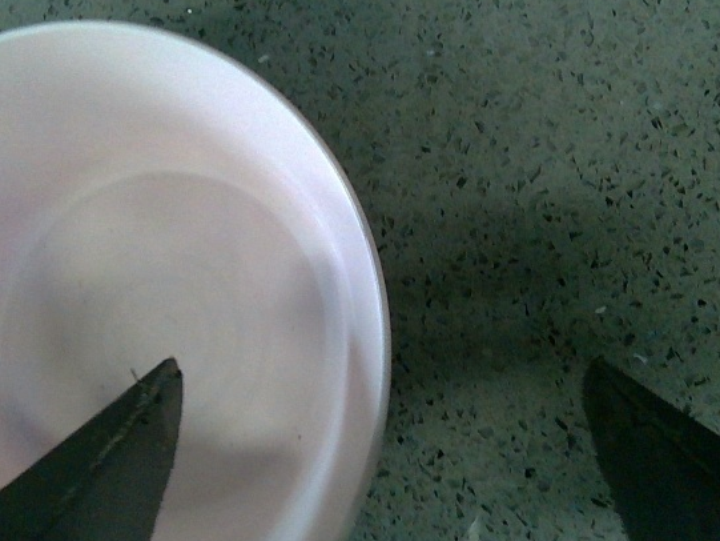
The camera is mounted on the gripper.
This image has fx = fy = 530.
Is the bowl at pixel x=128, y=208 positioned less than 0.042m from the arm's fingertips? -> no
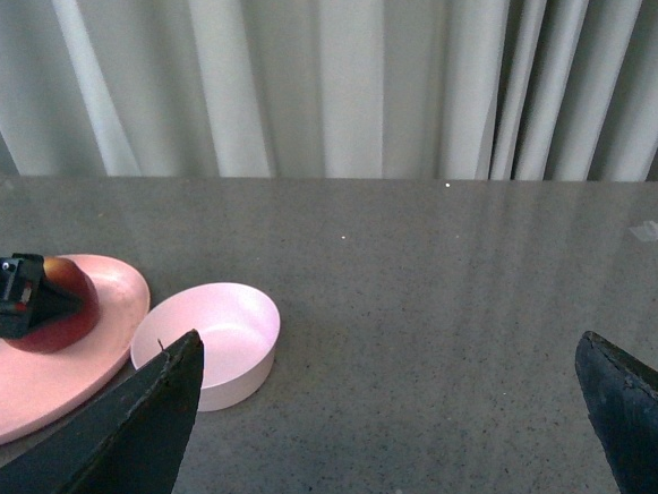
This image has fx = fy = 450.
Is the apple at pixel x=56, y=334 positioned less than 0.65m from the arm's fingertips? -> yes
